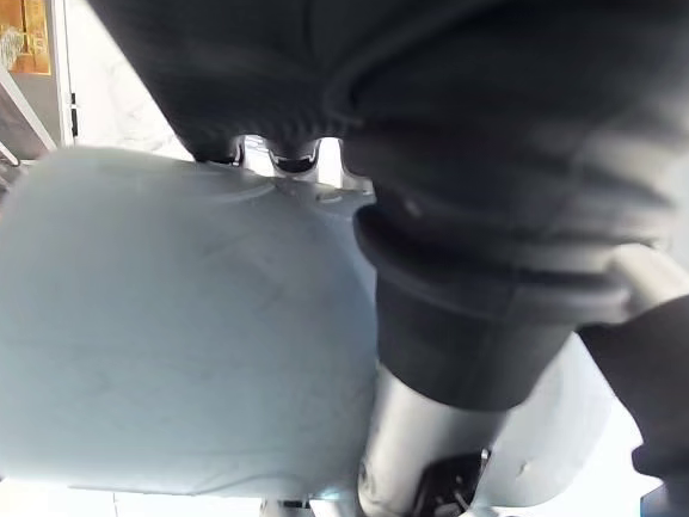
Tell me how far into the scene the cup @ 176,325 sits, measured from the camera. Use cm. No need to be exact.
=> Approximately 8 cm
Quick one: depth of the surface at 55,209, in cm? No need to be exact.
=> Approximately 9 cm
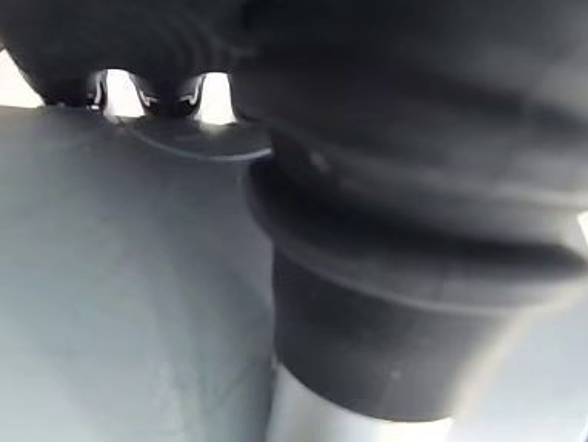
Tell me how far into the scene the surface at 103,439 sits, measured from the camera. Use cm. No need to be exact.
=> Approximately 8 cm
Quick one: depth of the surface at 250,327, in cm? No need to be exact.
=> Approximately 8 cm
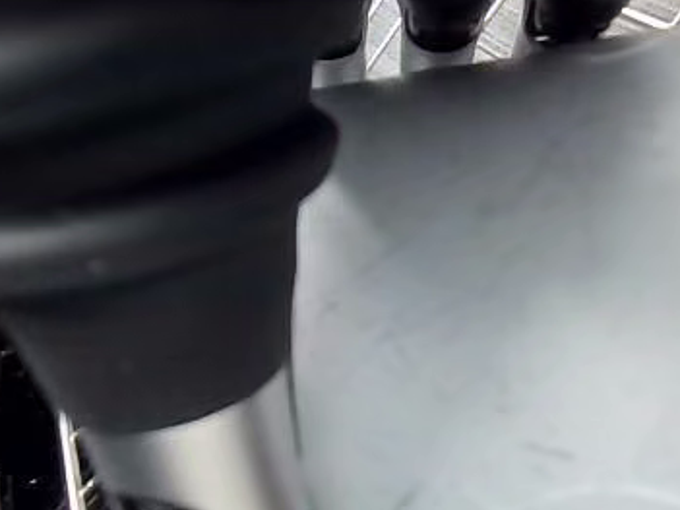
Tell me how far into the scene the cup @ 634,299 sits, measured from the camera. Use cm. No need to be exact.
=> Approximately 8 cm
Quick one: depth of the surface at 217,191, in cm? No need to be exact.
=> Approximately 5 cm
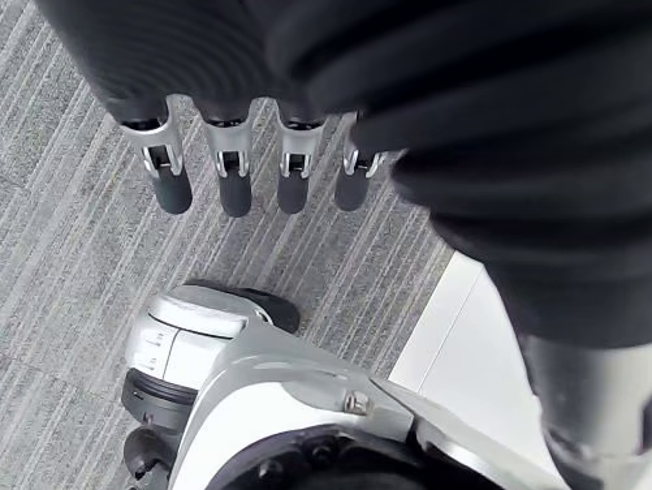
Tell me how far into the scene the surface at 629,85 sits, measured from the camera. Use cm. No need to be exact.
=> Approximately 6 cm
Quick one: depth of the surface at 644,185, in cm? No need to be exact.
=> Approximately 7 cm
